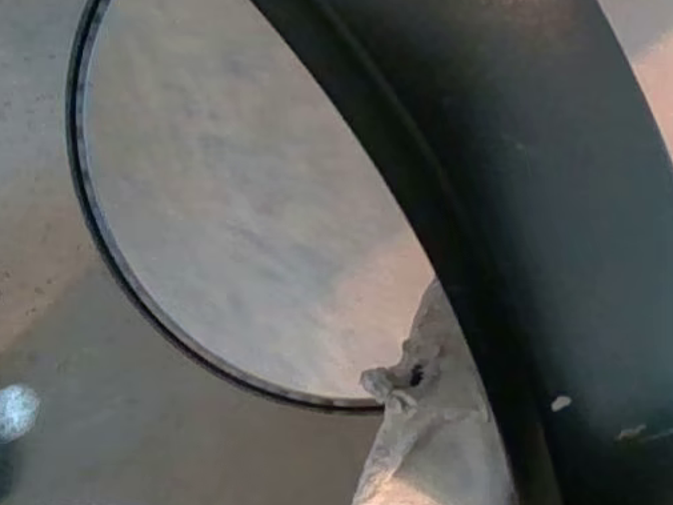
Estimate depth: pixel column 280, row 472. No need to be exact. approximately 817 mm
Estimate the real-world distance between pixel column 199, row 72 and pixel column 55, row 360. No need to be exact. approximately 265 mm
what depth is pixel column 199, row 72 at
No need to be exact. approximately 788 mm
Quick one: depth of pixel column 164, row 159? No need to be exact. approximately 775 mm
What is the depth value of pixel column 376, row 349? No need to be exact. approximately 829 mm
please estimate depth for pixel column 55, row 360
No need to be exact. approximately 730 mm
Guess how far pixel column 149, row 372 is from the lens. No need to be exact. approximately 760 mm
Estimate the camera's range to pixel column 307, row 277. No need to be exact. approximately 826 mm
